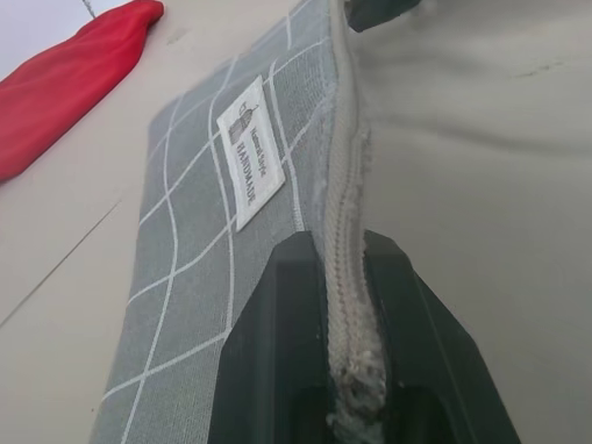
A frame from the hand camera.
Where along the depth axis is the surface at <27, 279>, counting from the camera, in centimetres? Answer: 23.1 centimeters
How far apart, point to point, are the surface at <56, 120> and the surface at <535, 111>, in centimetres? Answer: 34.8 centimeters
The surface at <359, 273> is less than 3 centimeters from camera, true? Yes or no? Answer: no
